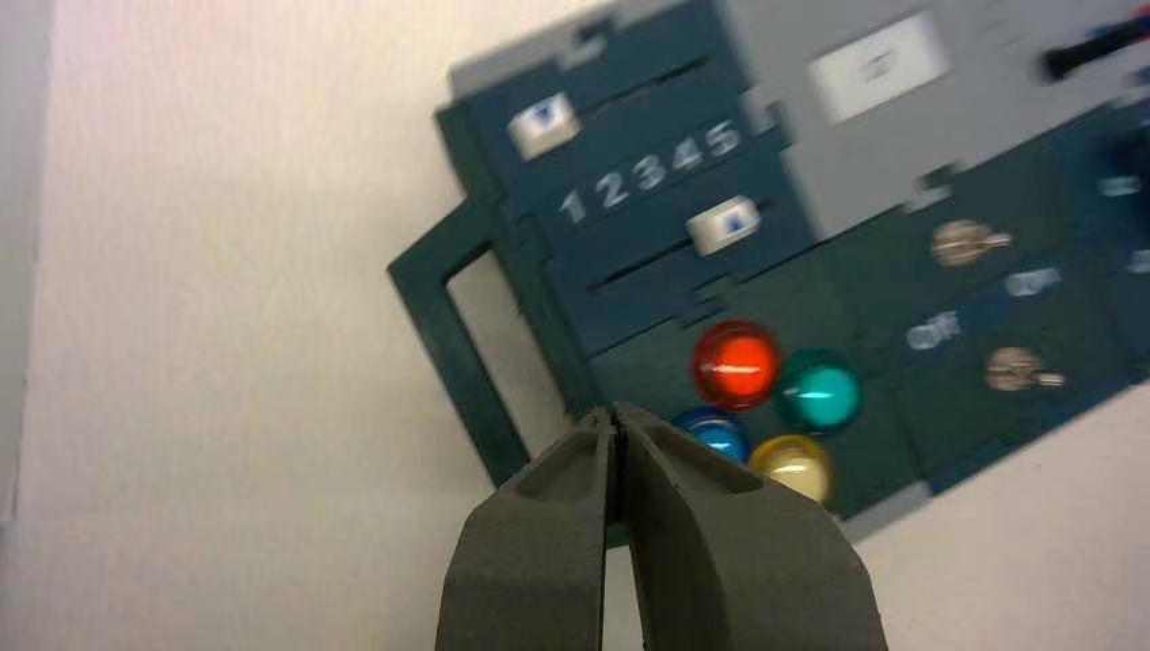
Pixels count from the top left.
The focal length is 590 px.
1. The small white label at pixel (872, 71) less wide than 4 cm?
Yes
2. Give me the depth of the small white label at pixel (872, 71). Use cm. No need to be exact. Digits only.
22
